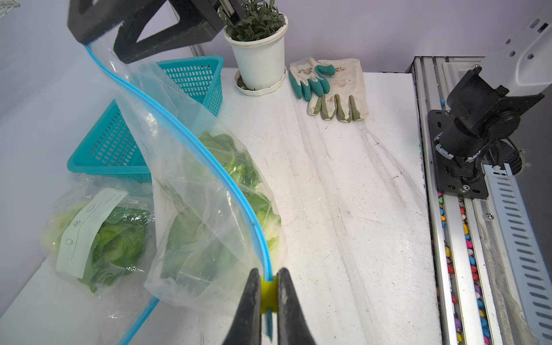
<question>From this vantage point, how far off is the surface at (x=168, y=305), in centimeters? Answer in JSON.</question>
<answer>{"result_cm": 32}</answer>
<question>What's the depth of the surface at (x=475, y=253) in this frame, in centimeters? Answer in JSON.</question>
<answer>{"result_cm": 30}</answer>
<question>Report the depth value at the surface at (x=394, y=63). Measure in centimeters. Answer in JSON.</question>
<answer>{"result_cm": 58}</answer>
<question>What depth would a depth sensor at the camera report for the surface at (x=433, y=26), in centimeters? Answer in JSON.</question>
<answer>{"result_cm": 50}</answer>
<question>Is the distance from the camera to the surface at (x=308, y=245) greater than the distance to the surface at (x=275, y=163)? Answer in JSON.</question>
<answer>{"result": false}</answer>
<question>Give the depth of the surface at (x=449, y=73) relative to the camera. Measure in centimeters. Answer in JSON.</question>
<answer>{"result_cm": 50}</answer>
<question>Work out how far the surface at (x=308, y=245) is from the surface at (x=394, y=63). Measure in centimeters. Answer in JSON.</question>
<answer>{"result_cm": 58}</answer>
